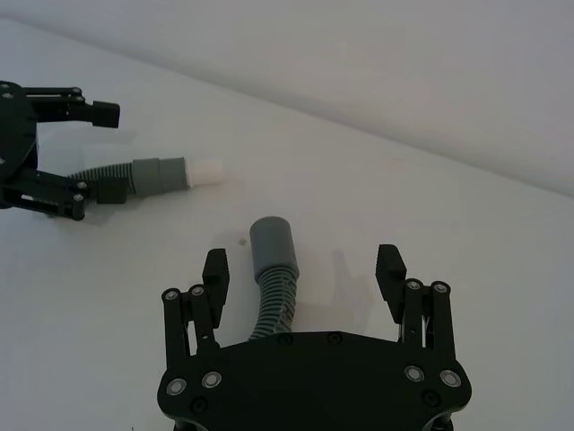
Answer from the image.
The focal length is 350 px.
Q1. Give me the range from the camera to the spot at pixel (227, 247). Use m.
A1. 0.226 metres

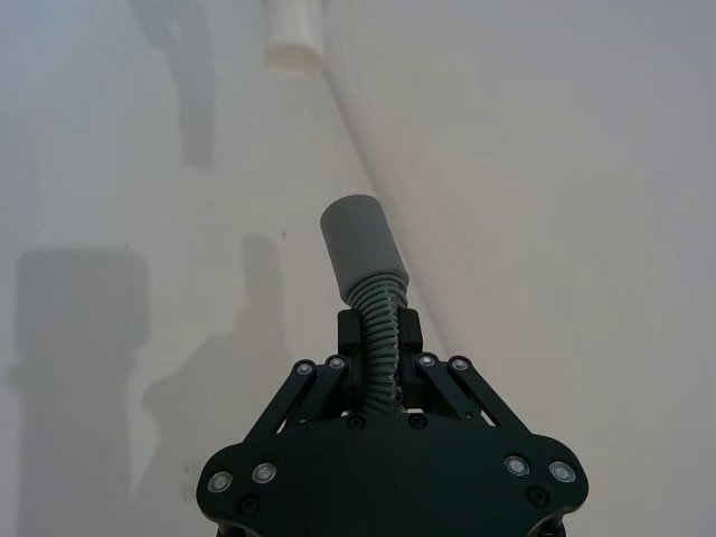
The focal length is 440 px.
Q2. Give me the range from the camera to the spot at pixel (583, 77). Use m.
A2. 0.377 metres

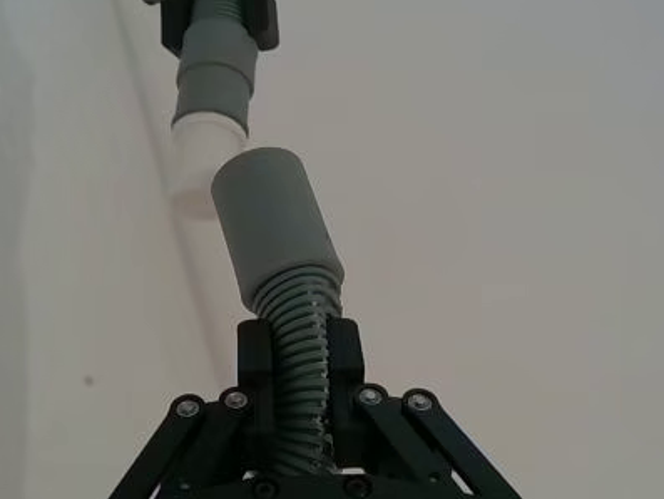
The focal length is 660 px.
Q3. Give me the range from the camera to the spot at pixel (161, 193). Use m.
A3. 0.443 metres

